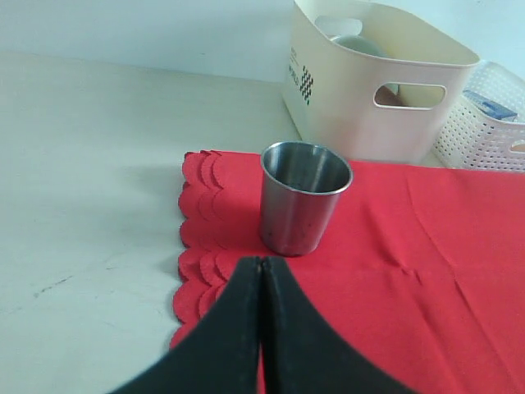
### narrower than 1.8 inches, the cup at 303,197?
no

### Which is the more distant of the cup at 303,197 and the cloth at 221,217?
cloth

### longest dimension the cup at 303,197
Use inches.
3.8

